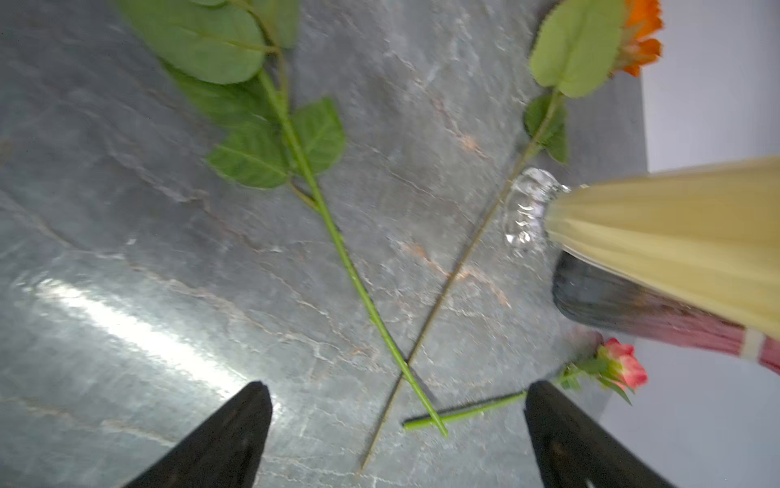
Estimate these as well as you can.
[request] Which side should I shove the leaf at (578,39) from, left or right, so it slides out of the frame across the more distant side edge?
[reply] right
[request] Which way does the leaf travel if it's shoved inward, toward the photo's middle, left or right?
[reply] left
